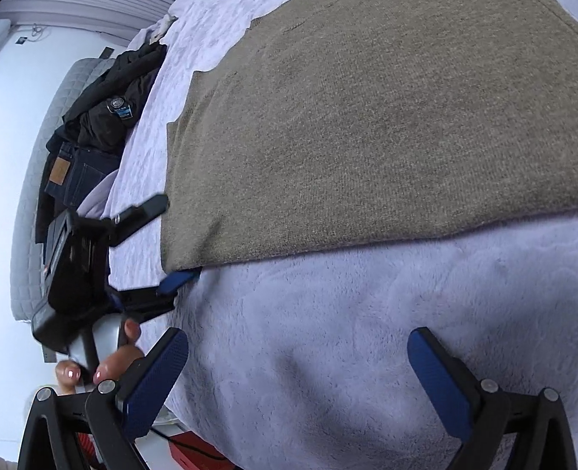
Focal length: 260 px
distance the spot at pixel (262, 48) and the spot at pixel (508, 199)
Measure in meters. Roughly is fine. Roughly 0.26 meters.
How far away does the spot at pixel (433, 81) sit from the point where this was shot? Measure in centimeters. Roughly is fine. Roughly 11 centimeters.
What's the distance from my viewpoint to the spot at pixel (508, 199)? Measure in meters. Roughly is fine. Roughly 0.08 meters.
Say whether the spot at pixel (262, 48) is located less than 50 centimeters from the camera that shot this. Yes.
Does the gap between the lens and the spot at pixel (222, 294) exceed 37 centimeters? No.
